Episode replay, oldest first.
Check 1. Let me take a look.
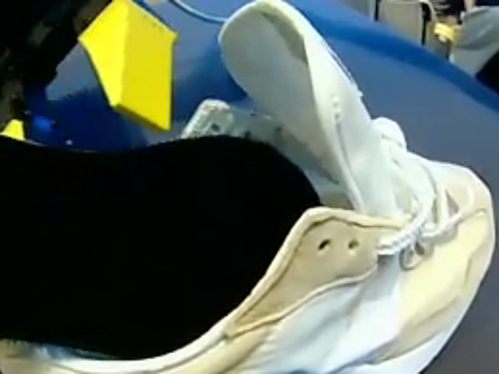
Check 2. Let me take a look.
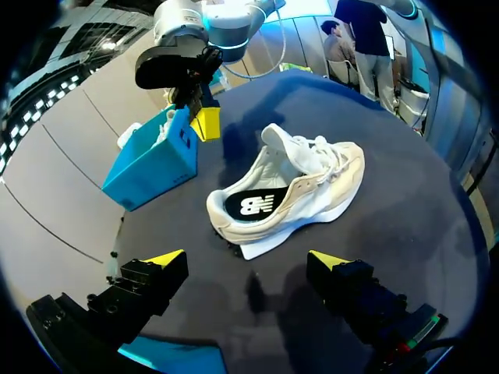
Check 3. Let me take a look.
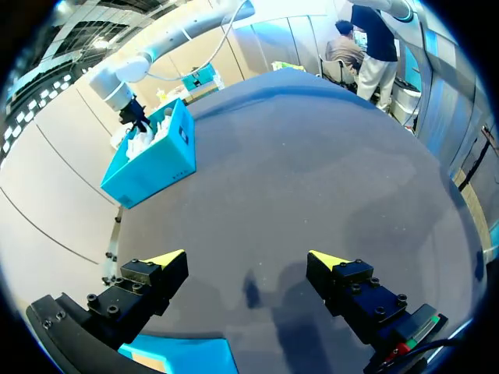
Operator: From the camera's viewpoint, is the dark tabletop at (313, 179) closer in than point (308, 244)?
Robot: no
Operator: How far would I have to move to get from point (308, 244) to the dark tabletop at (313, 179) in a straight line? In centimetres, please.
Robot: Approximately 13.3 centimetres.
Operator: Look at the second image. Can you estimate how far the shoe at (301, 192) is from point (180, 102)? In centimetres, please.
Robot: Estimated: 22.8 centimetres.
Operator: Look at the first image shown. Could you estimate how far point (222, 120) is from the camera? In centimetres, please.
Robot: Close to 17.1 centimetres.
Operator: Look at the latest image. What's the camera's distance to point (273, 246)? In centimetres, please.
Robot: It's about 26.7 centimetres away.
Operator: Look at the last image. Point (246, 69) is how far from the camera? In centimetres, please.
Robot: Depth: 181.1 centimetres.
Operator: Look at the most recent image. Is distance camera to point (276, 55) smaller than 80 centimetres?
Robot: no
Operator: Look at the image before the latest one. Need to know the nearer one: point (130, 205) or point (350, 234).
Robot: Point (350, 234) is closer.
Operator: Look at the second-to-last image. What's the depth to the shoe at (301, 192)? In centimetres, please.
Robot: Looks like 19.3 centimetres.
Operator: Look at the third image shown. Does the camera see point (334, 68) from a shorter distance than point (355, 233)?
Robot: no
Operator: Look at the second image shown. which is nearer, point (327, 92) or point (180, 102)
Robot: Point (180, 102) is in front.
